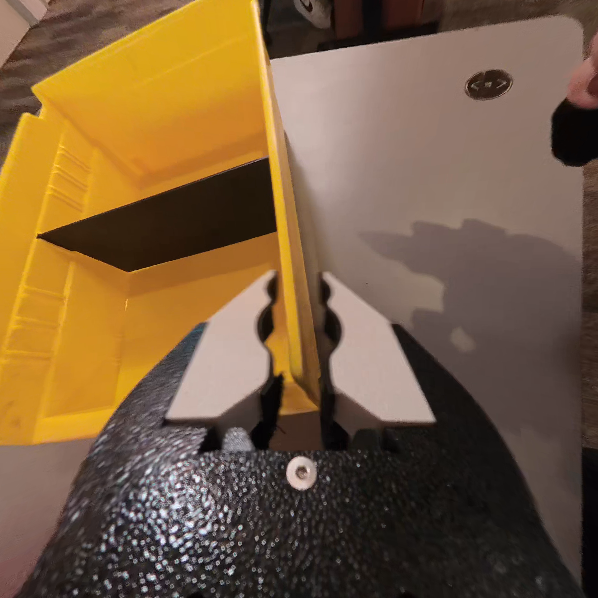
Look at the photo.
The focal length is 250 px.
Query: Calculate the distance from point 148,287 to point 219,513. In centimetres, please. Answer in JSON.
Result: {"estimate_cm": 25.2}
Query: Tell me the distance from the camera to point 219,513. In centimetres, please. Answer in JSON.
Result: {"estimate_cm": 4.4}
Query: What's the camera depth reading for point 375,450? In centimetres, please. Answer in JSON.
Result: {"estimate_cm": 5.6}
Query: Tell me the distance from the camera to point 148,287. In centimetres, please. Answer in JSON.
Result: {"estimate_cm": 25.0}
Query: I'm trying to figure out if point 502,381 or point 51,48 is closer to the camera. Which? Answer in JSON.
Result: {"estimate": "point 502,381"}
Query: In the actual world, point 51,48 is how far from point 502,381? In centimetres, please. Answer in JSON.
Result: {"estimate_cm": 403.0}
